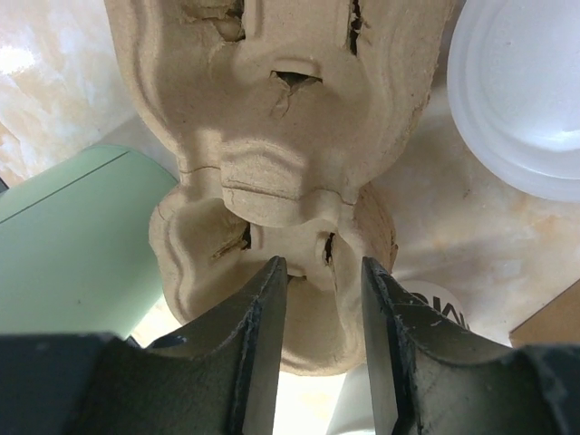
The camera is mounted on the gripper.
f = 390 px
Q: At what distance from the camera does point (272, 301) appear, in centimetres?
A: 10.9 cm, roughly.
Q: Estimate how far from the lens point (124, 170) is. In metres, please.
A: I'd say 0.240 m.
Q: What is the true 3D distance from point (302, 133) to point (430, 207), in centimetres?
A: 10.5 cm
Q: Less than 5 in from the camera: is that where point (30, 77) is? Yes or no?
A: no
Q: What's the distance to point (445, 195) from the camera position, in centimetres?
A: 20.7 cm or so.
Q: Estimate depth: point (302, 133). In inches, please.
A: It's roughly 5.6 in from the lens.
